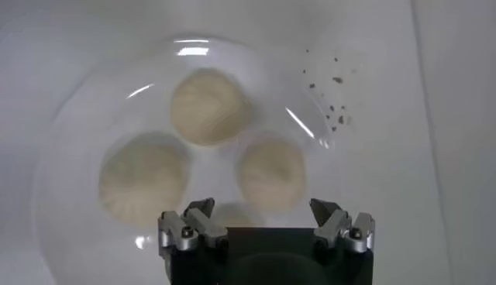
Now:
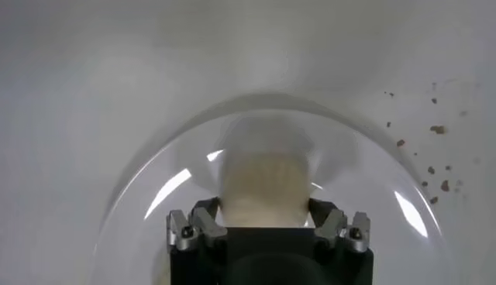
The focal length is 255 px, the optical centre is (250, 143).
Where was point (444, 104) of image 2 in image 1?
[342, 63]
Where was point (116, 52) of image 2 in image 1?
out of view
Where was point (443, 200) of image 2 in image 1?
[340, 129]
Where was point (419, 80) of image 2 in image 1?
[327, 43]
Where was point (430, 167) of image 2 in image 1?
[331, 106]
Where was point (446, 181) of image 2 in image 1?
[341, 116]
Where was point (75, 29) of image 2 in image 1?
out of view
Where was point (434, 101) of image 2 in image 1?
[335, 59]
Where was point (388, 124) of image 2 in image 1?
[304, 71]
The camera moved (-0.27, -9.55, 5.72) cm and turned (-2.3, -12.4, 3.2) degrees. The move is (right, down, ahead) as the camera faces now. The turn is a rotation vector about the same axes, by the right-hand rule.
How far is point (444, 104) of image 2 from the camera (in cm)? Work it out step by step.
Same point in image 1: (342, 63)
Lens distortion: small
Corrected for the turn = (342, 63) rotated by (2.3, 12.4, -3.2) degrees = (407, 35)
Shift in y = 35 − 104 = -69 px
Pixels from centre = 35 − 143 = -108 px
Depth = (focal length × move down − pixels from centre × move ahead) ÷ shift = (255 × (-9.55) − (-108) × 5.72) ÷ (-69) = (-2435.25 − (-617.76)) ÷ (-69) = -1817.49 ÷ (-69) = 26.3 cm
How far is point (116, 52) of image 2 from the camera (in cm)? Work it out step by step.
Same point in image 1: out of view, so can't triangulate
Depth ≈ 25.9 cm
